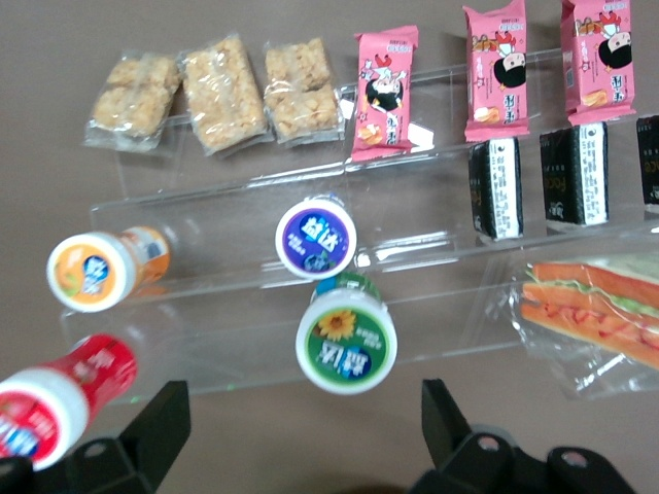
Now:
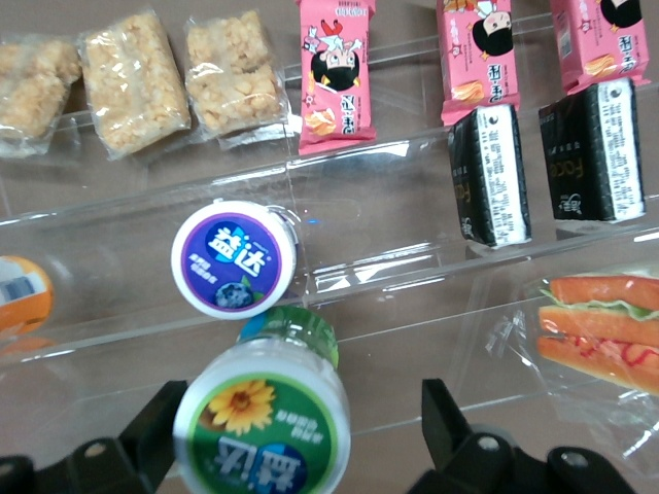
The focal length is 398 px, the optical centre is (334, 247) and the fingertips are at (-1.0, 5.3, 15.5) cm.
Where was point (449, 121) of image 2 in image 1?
[470, 137]
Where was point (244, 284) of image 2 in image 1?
[323, 256]
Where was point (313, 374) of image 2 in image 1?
[377, 310]
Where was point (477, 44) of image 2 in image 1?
[497, 78]
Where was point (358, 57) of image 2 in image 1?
[403, 85]
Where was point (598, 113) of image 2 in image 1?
[579, 146]
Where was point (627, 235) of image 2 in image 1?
[594, 235]
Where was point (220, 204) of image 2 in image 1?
[310, 201]
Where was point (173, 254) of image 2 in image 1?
[277, 234]
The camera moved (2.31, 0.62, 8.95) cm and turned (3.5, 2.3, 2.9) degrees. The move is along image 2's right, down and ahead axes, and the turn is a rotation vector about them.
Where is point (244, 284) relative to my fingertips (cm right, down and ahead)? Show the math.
Same point in image 1: (323, 256)
Lens distortion: small
With the camera's turn undone = (323, 256) rotated by (-3.5, -2.3, -2.9) degrees = (308, 281)
Parallax in x = 308 - 244 = 64 px
Pixels from centre = 308 - 334 = -26 px
Depth = (focal length * move right - pixels from centre * move ahead) / parallax = (398 * 2.31 - (-26) * 8.95) / 64 = (919.38 - (-232.7)) / 64 = 1152.08 / 64 = 18.0 cm
Right of the camera = (x - centre x) * depth / focal length = (244 - 334) * 18.0 / 398 = -4.1 cm
Down from the camera = (y - centre y) * depth / focal length = (284 - 247) * 18.0 / 398 = 1.7 cm
Offset = (right, down, depth) - fingertips = (-4.1, 1.7, 18.0) - (-1.0, 5.3, 15.5) = (-3.1, -3.6, 2.5) cm
Is that point where the fingertips would close? no
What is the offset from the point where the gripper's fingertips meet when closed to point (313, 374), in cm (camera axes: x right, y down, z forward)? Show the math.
Same point in image 1: (377, 310)
Lens distortion: small
With the camera's turn undone = (377, 310) rotated by (-3.5, -2.3, -2.9) degrees = (365, 333)
Parallax in x = 365 - 313 = 52 px
Pixels from centre = 365 - 334 = 31 px
Depth = (focal length * move right - pixels from centre * move ahead) / parallax = (398 * 2.31 - 31 * 8.95) / 52 = (919.38 - 277.45) / 52 = 641.93 / 52 = 12.3 cm
Right of the camera = (x - centre x) * depth / focal length = (313 - 334) * 12.3 / 398 = -0.6 cm
Down from the camera = (y - centre y) * depth / focal length = (374 - 247) * 12.3 / 398 = 3.9 cm
Offset = (right, down, depth) - fingertips = (-0.6, 3.9, 12.3) - (-1.0, 5.3, 15.5) = (0.4, -1.4, -3.2) cm
Is that point where the fingertips would close? maybe
